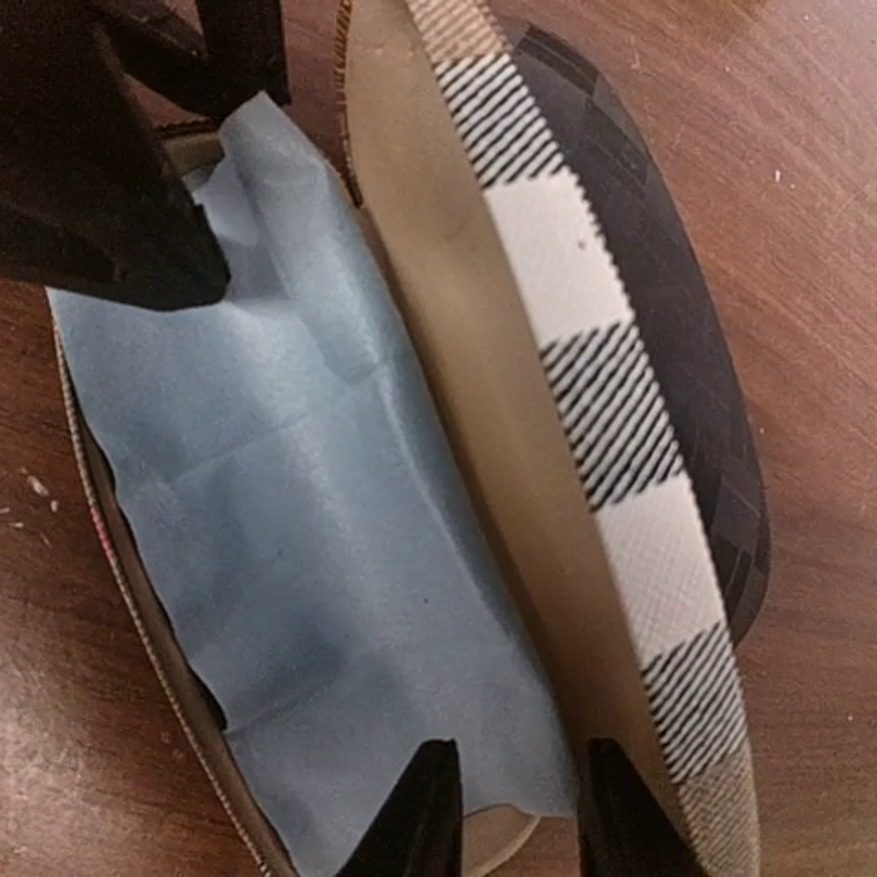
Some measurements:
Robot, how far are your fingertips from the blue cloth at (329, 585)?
47mm
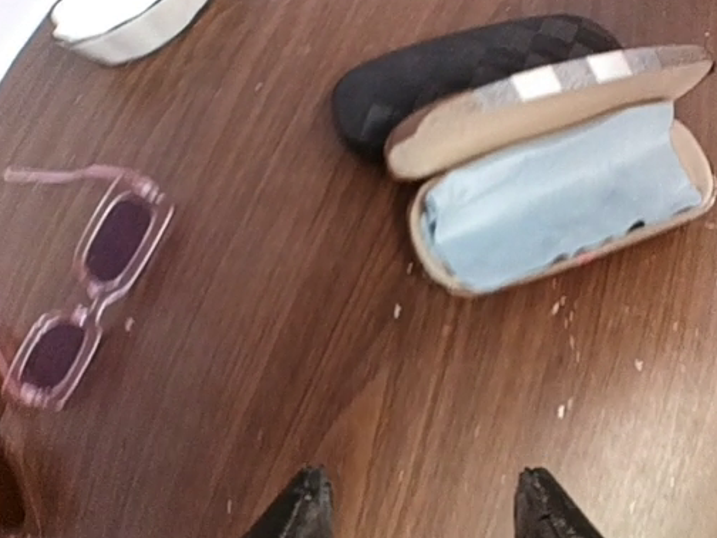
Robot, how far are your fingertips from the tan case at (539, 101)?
140mm
